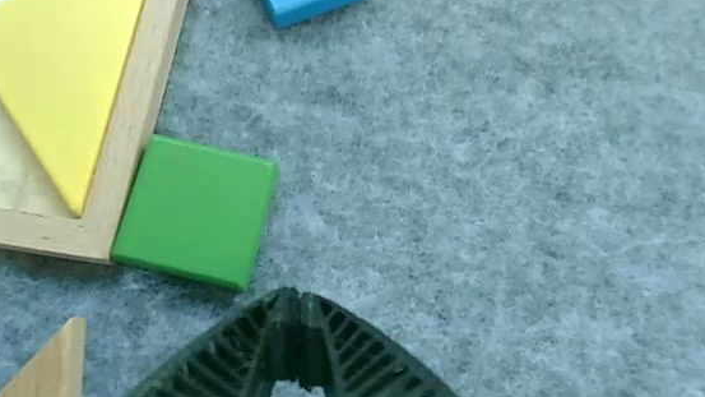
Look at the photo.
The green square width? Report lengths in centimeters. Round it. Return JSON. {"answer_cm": 4}
